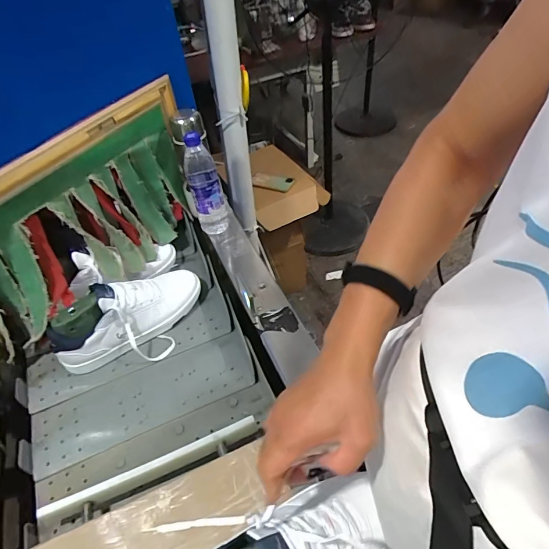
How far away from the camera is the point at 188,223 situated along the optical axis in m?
0.95

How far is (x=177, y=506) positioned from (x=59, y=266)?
0.45 metres

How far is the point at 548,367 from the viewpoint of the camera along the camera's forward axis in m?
0.24

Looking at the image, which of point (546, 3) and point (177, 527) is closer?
point (546, 3)

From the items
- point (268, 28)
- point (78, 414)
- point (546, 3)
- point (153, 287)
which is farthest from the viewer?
point (268, 28)

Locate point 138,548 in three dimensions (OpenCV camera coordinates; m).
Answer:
(-0.169, 0.341, 0.503)

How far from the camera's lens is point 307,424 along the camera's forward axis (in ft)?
1.20

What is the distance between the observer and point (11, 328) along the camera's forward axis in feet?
2.35

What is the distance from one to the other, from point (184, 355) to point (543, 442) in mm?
619

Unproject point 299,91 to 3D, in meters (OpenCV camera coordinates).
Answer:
(0.170, -1.236, 2.715)

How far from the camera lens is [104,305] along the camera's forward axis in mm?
693

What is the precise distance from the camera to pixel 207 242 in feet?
2.92

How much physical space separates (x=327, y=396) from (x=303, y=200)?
41.94 inches

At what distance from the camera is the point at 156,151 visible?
2.855 ft

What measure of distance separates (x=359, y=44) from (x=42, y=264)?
2171 mm

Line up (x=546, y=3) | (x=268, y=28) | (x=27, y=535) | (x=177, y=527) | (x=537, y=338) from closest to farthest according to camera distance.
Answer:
(x=537, y=338), (x=546, y=3), (x=177, y=527), (x=27, y=535), (x=268, y=28)

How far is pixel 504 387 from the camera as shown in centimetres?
26.9

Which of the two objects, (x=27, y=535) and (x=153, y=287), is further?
(x=153, y=287)

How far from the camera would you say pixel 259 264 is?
82.9 cm

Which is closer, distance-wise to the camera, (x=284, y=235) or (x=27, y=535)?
(x=27, y=535)

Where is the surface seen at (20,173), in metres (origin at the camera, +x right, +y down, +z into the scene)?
(-0.401, -0.160, 0.637)

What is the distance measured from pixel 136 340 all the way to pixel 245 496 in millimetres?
357

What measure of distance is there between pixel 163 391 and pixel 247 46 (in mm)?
1596
